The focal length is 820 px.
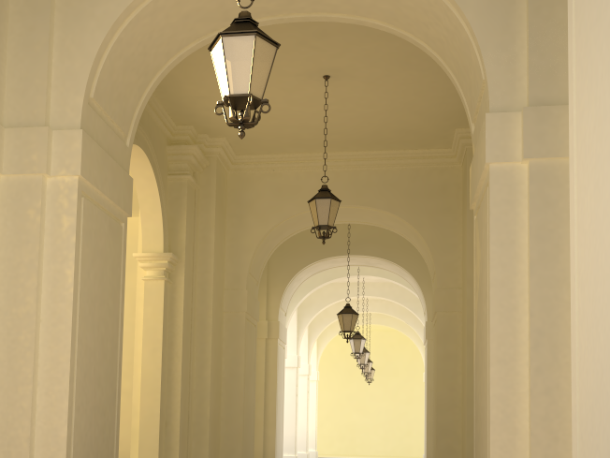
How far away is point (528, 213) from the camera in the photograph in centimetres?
692

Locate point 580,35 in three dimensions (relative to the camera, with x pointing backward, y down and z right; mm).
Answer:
(-3721, -801, 1160)

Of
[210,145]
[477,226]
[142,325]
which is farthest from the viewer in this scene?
[210,145]

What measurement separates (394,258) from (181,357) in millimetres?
7821

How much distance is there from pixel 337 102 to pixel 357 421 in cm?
2962

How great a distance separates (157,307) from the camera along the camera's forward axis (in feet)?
44.9

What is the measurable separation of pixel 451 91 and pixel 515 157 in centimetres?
646

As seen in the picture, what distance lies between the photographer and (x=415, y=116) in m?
14.3

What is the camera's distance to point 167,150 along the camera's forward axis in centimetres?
1453

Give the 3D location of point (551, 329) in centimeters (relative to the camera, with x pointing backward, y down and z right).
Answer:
(-660, 80, 196)

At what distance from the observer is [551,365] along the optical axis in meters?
6.53

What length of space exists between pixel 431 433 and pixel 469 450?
5534mm

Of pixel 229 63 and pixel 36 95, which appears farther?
pixel 36 95

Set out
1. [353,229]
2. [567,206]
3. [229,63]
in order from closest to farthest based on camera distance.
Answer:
[229,63] → [567,206] → [353,229]

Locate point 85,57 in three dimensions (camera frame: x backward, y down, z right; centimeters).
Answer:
(-773, -155, -202)

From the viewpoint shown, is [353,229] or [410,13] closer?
[410,13]

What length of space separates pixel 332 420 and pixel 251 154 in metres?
27.3

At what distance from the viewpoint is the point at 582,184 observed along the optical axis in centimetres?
356

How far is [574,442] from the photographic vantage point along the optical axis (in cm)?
349

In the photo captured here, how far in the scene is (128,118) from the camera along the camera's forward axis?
877 centimetres

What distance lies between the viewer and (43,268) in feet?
23.9

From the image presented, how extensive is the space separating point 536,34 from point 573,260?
3.98 metres
